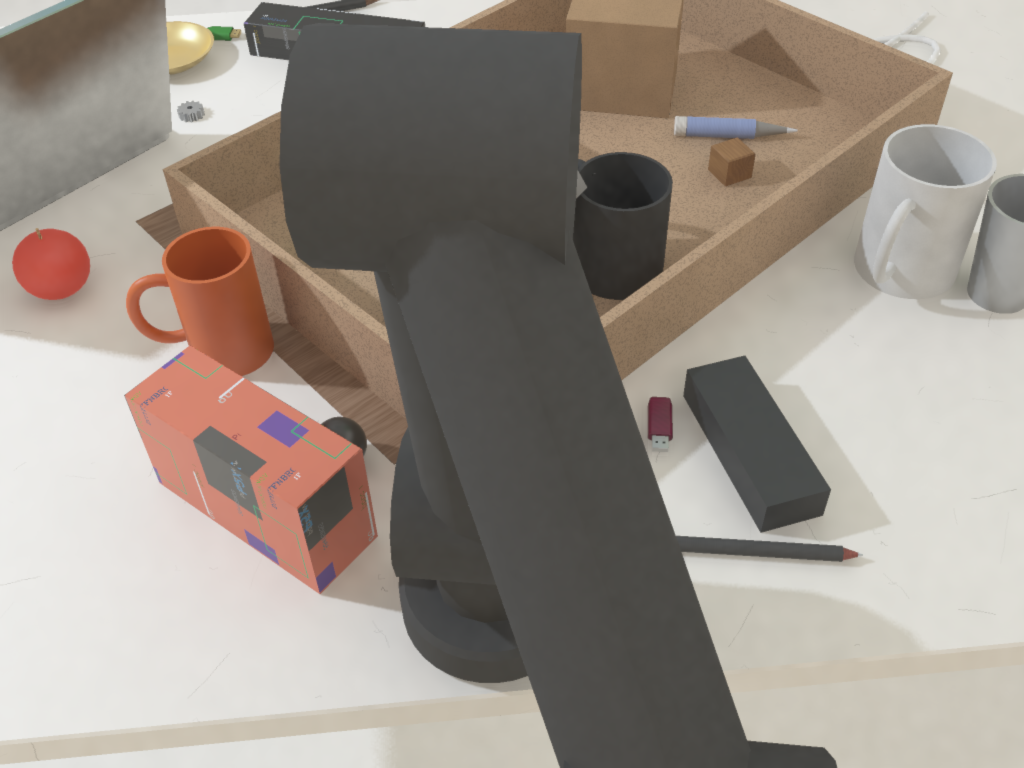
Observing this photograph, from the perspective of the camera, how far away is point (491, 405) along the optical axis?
37.9 centimetres

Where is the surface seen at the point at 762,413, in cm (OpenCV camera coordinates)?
(18.2, 2.1, 80.3)

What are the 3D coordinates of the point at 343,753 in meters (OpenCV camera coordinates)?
(-0.239, 0.525, 1.570)

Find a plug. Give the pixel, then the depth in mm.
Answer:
(660,423), 827 mm

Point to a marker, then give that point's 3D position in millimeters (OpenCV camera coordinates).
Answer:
(726, 127), at (208, -249, 1072)

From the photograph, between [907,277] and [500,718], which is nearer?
[907,277]

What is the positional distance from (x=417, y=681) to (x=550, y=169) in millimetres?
425

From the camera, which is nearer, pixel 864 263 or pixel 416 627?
pixel 416 627

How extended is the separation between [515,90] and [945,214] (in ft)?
1.968

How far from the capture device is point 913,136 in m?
0.907

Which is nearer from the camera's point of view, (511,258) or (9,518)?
(511,258)

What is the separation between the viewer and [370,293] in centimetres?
93.9

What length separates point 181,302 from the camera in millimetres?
826

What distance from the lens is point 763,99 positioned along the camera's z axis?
113.1 centimetres

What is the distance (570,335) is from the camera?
384mm

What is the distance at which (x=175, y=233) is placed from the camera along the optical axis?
39.53 inches

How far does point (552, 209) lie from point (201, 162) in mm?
665

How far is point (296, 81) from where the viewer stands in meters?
0.374

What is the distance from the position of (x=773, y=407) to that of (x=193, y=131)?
0.658m
